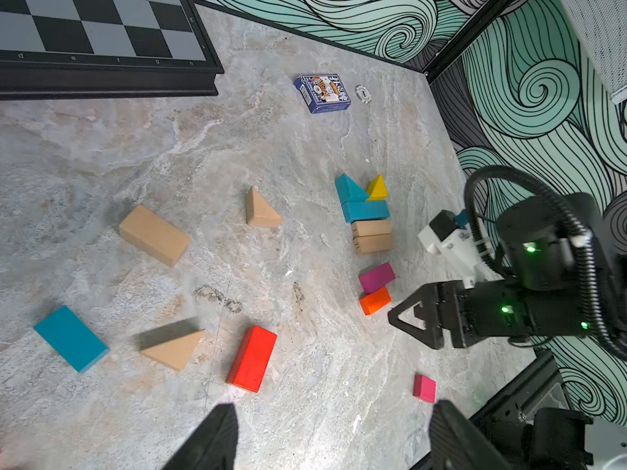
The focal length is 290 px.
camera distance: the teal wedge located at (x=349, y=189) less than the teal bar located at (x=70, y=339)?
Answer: No
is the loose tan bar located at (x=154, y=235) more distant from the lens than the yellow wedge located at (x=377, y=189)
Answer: No
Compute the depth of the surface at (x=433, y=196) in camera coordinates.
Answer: 61.3cm
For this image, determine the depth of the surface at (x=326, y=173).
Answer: 48.6cm
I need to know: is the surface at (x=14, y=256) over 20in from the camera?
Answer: No
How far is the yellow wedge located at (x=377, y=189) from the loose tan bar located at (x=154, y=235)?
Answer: 33.1cm
